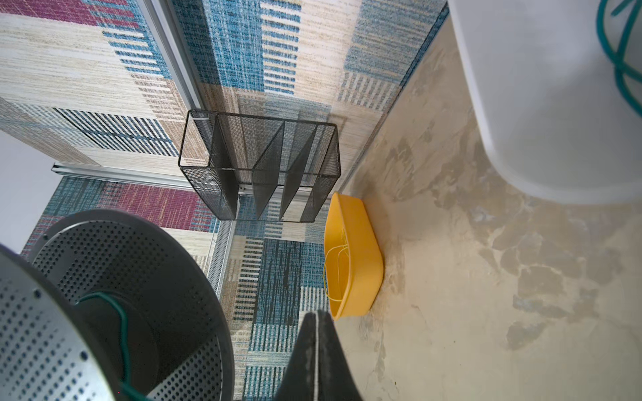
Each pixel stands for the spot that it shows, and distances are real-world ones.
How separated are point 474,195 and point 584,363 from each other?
12.6 centimetres

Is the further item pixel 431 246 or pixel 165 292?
pixel 431 246

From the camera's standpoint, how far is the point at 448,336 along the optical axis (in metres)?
0.23

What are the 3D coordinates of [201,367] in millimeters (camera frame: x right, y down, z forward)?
(-79, 108, 153)

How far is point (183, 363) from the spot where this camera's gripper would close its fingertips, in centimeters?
12.7

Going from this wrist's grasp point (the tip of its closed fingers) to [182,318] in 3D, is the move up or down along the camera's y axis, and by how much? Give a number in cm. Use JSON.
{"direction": "down", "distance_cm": 3.0}

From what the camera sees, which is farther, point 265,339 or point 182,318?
point 265,339

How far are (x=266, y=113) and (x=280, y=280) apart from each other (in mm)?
504

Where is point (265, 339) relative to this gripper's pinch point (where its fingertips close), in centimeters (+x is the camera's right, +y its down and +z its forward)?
(-15.7, 35.7, 59.9)

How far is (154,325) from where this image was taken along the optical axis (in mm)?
164

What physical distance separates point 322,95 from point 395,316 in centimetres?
40.0

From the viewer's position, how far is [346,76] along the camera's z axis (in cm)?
42.2

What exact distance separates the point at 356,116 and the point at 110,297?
481 millimetres

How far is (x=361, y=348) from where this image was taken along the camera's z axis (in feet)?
1.45

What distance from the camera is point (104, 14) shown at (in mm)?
340

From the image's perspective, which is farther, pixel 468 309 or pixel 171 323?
pixel 468 309

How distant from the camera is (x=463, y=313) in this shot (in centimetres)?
21.6

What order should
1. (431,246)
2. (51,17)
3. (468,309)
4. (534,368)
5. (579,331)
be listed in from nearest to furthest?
(579,331)
(534,368)
(468,309)
(431,246)
(51,17)

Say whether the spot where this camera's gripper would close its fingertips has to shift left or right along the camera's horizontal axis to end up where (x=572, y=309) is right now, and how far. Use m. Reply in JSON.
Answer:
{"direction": "right", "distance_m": 0.156}

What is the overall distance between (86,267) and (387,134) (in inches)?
17.14

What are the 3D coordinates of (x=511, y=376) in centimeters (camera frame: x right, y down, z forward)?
(14.4, 12.4, 16.8)

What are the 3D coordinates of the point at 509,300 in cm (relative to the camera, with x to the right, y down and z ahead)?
(14.8, 7.4, 17.4)

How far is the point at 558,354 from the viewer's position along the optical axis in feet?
0.46

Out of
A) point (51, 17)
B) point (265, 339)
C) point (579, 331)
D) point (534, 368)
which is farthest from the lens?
point (265, 339)

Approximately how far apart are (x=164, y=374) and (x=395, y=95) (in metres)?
0.50

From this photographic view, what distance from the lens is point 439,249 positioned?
0.839 ft

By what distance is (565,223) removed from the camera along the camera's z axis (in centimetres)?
14.5
